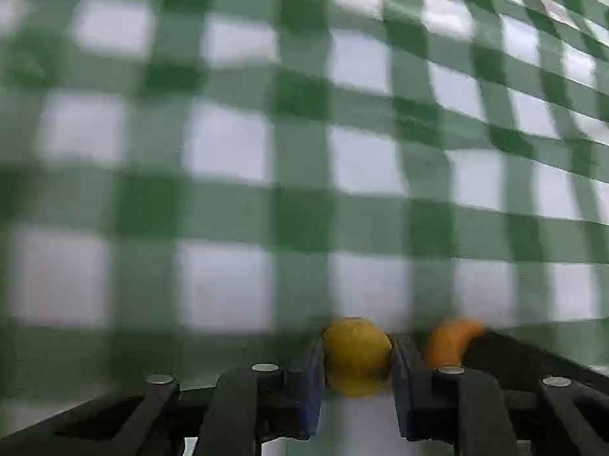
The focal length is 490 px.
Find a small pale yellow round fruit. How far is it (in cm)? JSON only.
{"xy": [357, 346], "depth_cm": 14.5}
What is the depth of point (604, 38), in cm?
37.2
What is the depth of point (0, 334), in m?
0.13
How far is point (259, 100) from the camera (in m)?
0.21
